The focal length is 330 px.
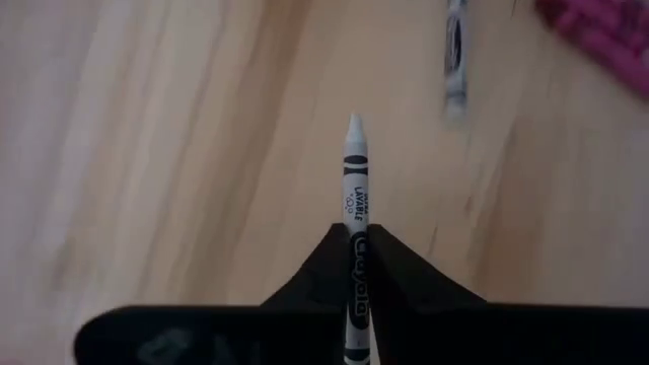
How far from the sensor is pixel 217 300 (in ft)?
0.560

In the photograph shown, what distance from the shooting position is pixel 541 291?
13.6 cm

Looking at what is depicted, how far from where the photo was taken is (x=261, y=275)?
0.166m

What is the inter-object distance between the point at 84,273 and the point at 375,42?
21.0cm

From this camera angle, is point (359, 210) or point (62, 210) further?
point (62, 210)

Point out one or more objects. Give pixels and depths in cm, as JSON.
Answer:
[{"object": "silvery-grey crayon", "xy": [354, 193], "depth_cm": 10.5}]

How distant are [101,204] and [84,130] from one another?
0.160 ft

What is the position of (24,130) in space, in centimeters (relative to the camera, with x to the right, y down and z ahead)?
(-19.8, -3.6, 21.3)

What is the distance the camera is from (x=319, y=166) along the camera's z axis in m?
0.163

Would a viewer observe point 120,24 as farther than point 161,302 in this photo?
Yes

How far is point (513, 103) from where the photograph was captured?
144 mm

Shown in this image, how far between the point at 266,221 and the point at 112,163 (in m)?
0.105

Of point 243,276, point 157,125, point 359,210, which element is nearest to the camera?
point 359,210

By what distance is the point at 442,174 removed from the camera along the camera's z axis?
14.9 centimetres

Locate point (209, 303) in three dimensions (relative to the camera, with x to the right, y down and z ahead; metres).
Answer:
(-0.062, 0.062, 0.172)

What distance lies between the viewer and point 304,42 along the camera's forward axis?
170mm

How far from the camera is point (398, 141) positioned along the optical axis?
0.508 feet

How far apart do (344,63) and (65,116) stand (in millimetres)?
180
